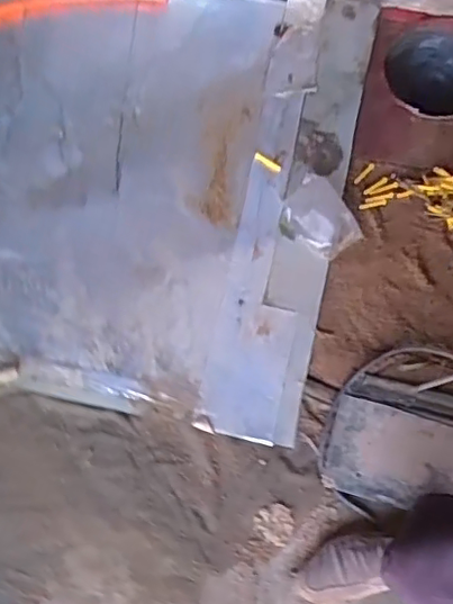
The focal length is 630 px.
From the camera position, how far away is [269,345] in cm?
112.8

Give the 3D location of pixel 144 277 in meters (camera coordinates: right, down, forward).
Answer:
(-0.152, -0.043, 1.165)

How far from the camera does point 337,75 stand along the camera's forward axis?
4.416 feet

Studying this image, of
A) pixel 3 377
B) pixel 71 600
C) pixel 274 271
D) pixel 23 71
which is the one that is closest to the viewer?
pixel 71 600

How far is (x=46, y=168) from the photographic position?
4.030 ft

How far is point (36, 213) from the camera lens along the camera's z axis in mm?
1193

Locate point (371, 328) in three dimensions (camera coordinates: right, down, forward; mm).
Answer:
(260, 53, 1174)

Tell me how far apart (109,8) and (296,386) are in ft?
2.81

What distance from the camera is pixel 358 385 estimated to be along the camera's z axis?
111.2 cm

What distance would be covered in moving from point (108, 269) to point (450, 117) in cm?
72.6

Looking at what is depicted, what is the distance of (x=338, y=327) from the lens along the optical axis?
3.828ft

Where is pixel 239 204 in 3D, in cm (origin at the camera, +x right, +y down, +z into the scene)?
(2.2, -17.9, 122.7)

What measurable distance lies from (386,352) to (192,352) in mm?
344

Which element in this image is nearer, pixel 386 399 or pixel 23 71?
pixel 386 399

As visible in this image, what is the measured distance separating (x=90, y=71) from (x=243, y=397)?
2.347 ft

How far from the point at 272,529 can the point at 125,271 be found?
1.741ft

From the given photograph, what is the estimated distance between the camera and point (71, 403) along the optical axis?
1.07 metres

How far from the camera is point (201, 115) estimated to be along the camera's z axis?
1.30m

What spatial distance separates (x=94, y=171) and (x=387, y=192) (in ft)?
1.83

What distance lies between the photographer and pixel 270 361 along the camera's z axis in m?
1.11

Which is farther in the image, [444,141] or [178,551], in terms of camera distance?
[444,141]

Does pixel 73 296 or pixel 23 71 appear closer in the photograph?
pixel 73 296

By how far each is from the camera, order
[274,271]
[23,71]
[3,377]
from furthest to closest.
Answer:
1. [23,71]
2. [274,271]
3. [3,377]
